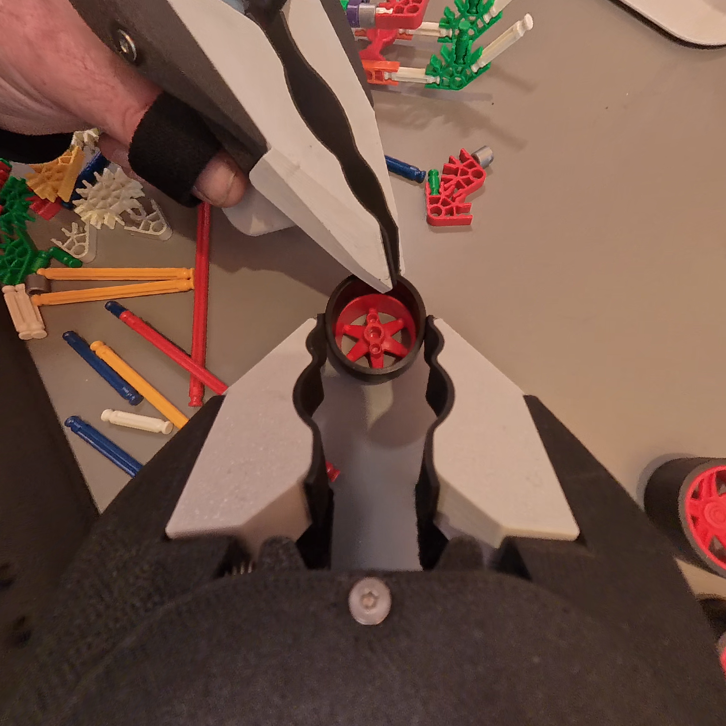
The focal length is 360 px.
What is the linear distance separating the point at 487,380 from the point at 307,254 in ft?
0.431

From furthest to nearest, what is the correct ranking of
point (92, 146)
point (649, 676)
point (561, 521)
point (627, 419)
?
point (92, 146)
point (627, 419)
point (561, 521)
point (649, 676)

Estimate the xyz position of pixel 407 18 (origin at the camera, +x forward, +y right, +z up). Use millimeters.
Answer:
(174, 23, 174)

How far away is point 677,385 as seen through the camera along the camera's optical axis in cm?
15.8

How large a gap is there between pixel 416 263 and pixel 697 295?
13.7 cm

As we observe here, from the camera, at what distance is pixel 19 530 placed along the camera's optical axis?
0.150 m

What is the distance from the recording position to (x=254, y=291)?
0.190m

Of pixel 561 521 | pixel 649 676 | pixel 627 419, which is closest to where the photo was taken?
pixel 649 676

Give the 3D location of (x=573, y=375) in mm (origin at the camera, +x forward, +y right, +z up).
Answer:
(164, 99, -5)

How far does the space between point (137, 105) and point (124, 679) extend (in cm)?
14.1

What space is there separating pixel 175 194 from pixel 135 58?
0.040 meters

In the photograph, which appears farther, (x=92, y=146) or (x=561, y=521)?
(x=92, y=146)

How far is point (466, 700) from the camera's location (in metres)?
0.042

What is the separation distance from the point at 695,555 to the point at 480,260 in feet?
0.485

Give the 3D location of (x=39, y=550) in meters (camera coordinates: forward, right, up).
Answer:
(0.149, -0.128, -0.074)

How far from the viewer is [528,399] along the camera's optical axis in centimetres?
9.0

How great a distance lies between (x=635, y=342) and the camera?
0.165m

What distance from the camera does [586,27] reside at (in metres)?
0.213

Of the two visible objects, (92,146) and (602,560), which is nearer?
(602,560)

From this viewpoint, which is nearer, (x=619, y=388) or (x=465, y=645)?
(x=465, y=645)

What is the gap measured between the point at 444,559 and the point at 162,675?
0.040m

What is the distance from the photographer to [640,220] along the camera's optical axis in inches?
7.06

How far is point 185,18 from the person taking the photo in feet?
0.300
